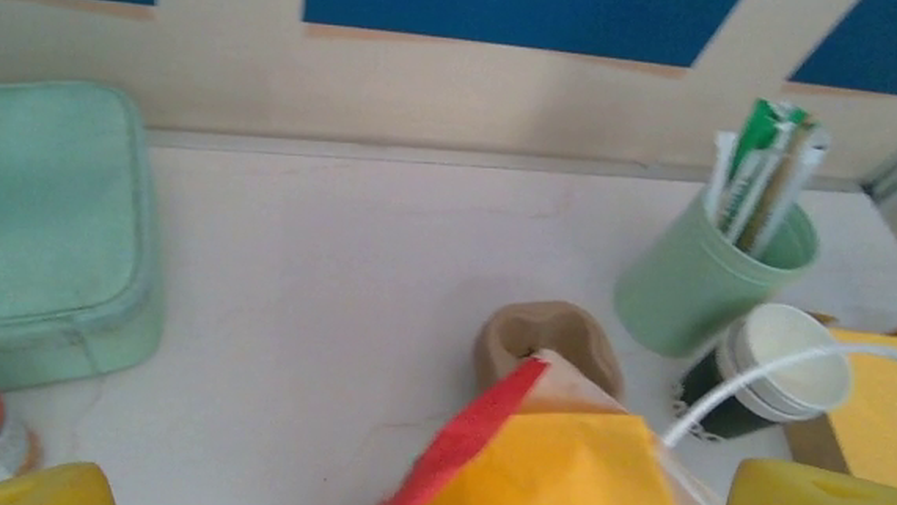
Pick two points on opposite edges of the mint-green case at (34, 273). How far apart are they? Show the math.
Actual span ≈ 23.9 cm
Edge pixels: (34, 85), (34, 384)
Span in pixels = 384 - 85 = 299 px
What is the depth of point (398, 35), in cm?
58.7
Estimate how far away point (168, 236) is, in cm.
55.6
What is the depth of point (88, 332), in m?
0.42
